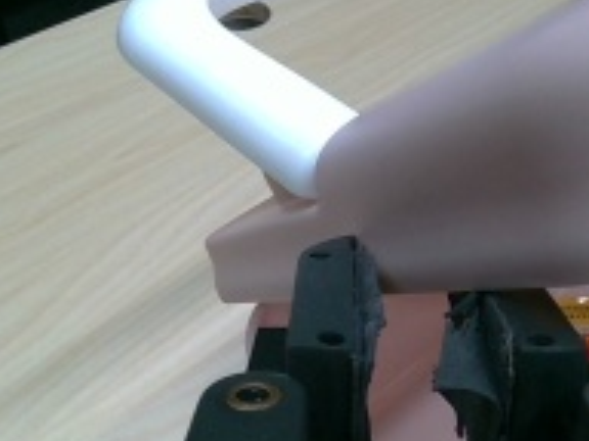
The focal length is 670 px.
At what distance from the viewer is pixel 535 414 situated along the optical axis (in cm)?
7.6

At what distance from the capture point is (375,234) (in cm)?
10.7

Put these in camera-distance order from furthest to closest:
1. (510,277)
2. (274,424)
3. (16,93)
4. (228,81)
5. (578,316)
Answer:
(16,93) → (578,316) → (228,81) → (510,277) → (274,424)

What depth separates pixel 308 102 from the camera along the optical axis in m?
0.131

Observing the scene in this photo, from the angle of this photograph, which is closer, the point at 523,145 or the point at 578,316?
the point at 523,145

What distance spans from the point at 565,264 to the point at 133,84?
452 millimetres

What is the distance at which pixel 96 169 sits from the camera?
432mm

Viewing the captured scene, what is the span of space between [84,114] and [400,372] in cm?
29.0

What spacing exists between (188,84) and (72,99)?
0.351 meters

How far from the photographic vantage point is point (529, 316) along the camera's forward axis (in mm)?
82

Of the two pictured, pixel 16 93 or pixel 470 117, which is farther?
pixel 16 93

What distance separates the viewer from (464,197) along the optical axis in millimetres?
86

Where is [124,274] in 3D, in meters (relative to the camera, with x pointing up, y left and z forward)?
(-0.030, 0.092, 0.371)

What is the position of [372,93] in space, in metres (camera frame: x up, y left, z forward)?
(0.091, -0.057, 0.482)

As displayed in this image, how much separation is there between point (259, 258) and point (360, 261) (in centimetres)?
6.4

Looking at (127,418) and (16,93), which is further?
(16,93)

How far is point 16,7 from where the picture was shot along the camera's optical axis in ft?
5.936

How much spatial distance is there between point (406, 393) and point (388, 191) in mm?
230

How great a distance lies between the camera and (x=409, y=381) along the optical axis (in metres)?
0.309

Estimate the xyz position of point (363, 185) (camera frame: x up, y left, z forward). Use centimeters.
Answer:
(0.5, -1.1, 10.4)

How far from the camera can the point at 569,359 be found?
0.074 metres

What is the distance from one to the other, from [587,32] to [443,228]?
3.2 cm

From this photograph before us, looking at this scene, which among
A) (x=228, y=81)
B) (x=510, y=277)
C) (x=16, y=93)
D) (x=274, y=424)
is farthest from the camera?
(x=16, y=93)
